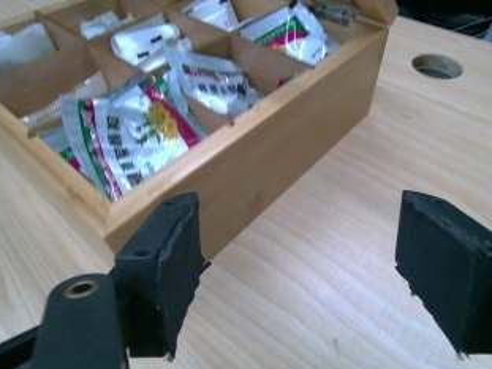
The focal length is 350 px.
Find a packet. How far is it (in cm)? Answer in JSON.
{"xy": [128, 132], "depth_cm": 18.3}
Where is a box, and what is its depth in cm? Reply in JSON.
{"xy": [260, 149], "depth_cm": 18.9}
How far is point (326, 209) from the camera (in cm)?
23.0
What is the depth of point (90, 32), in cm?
26.8
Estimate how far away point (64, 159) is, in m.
0.173
